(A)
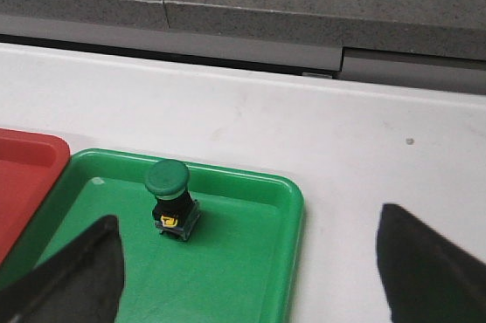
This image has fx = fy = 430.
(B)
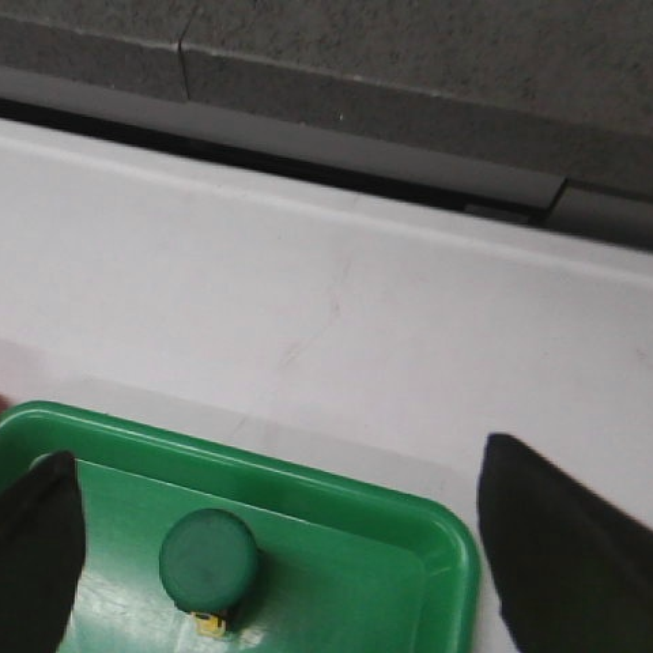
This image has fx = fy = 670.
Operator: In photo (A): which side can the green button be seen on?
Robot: left
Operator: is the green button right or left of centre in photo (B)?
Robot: left
